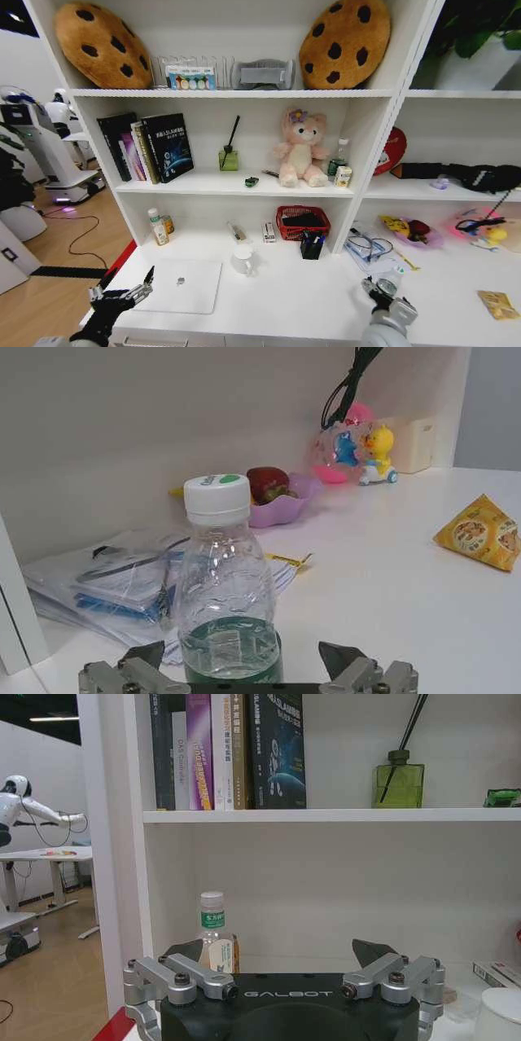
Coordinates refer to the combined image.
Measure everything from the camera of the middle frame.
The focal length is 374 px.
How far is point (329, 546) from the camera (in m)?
0.541
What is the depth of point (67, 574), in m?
0.442
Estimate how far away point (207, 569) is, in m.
0.188
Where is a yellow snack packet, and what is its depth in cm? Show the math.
Location: (479, 532)
Endpoints: (471, 557), (498, 506)
Span in the image = √((498 - 471)² + (557 - 506)²) = 58 px
Actual span ≈ 6.6 cm
Distance = focal length × actual span / span in the image = 374 × 6.6 / 58 = 42.6 cm
